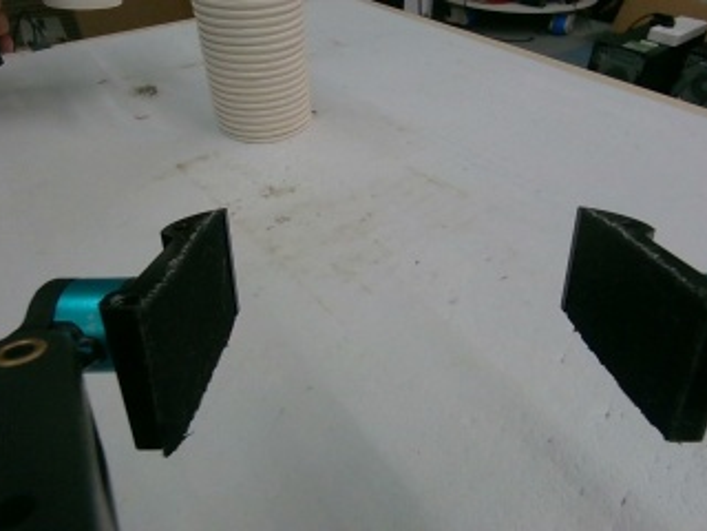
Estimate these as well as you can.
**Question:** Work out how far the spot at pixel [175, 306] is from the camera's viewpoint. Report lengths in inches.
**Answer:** Around 3.2 in

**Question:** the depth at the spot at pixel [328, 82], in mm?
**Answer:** Around 435 mm

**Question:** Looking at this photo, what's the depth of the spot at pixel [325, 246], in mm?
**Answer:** Around 261 mm

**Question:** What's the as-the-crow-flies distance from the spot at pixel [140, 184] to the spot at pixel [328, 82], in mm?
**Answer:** Around 204 mm

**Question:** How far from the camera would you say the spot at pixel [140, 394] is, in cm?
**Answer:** Around 7.3 cm

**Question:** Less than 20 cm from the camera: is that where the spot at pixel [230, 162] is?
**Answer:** Nope

